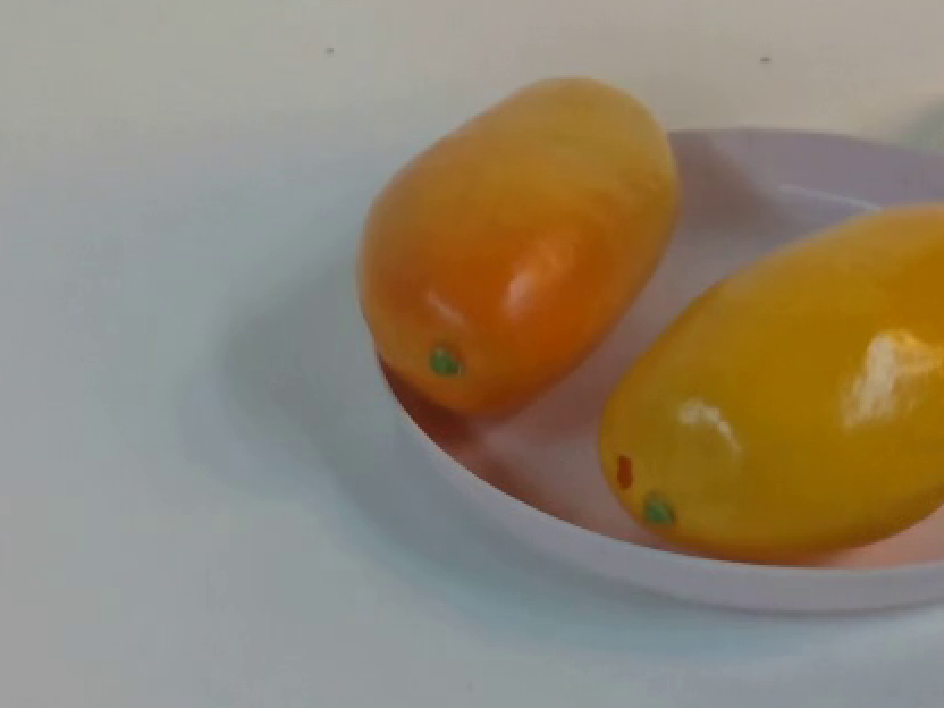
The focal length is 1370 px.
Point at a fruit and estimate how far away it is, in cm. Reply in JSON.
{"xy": [520, 232], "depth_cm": 30.1}
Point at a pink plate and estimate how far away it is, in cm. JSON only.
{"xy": [763, 187], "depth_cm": 39.7}
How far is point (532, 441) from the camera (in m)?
0.332
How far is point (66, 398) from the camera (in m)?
0.371
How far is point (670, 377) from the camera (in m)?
0.275
